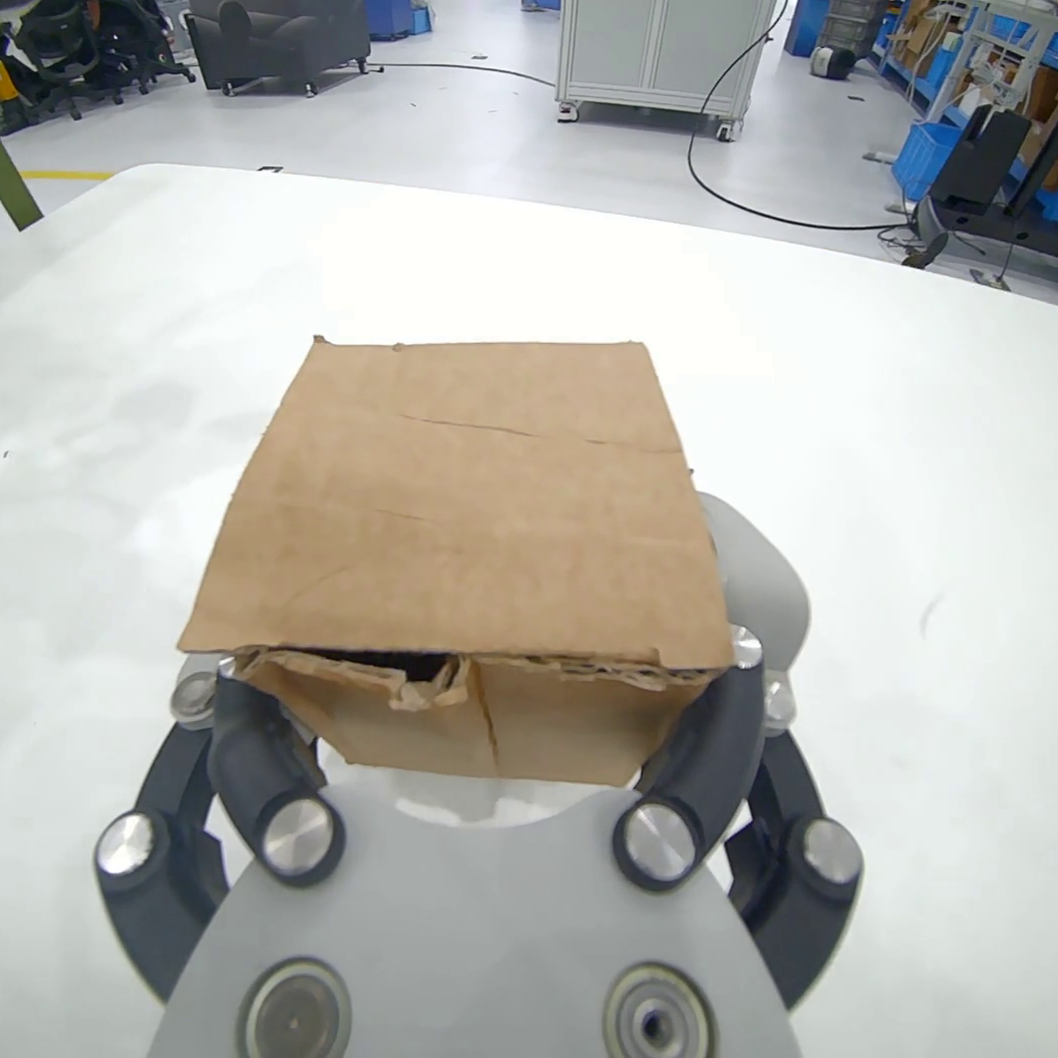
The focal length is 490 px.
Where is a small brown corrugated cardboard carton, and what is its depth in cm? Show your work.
Location: (463, 560)
Endpoints: (210, 558), (715, 565)
Apparent span = sqrt((715 - 210)**2 + (565 - 558)**2) = 505 px
Physical span ~ 8.2 cm
Depth = focal length * physical span / apparent span = 490 * 8.2 / 505 = 8.0 cm
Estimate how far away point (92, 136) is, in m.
2.630
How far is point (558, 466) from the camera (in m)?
0.088
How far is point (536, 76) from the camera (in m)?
3.197
